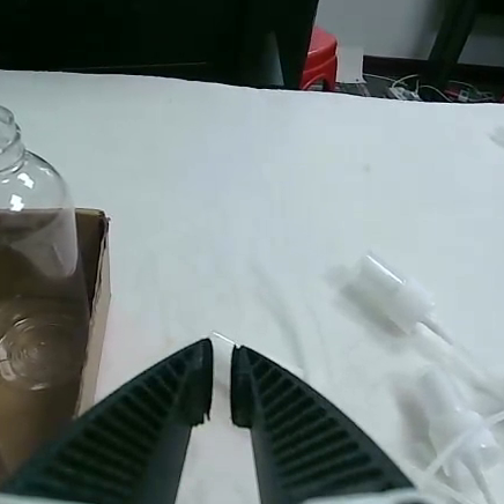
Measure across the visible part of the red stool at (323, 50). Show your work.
Physical size ≈ 12.8 cm
Opposite edges: (318, 81), (327, 31)
Size in pixels = √((327 - 318)² + (81 - 31)²) = 51 px
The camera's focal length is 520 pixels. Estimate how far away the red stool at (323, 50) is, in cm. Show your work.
Depth = focal length · physical size / size in pixels = 520 · 12.8 / 51 = 130.5 cm
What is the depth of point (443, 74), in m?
1.806
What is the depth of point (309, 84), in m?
1.244
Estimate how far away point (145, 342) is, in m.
0.233
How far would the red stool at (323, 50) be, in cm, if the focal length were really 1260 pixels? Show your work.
Depth = focal length · physical size / size in pixels = 1260 · 12.8 / 51 = 316.2 cm
